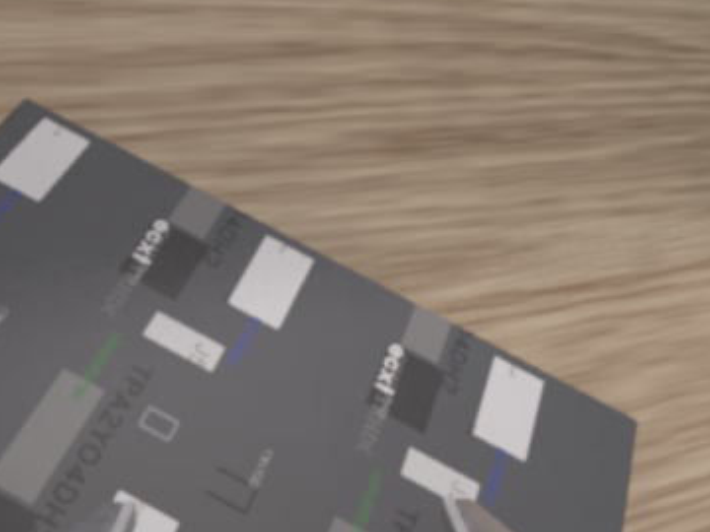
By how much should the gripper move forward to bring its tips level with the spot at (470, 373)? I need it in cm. 4.7 cm
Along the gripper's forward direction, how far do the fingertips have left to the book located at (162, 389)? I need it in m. 0.029 m
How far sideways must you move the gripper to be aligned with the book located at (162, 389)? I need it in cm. Left: 3.3 cm
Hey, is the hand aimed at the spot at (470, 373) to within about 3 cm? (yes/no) No
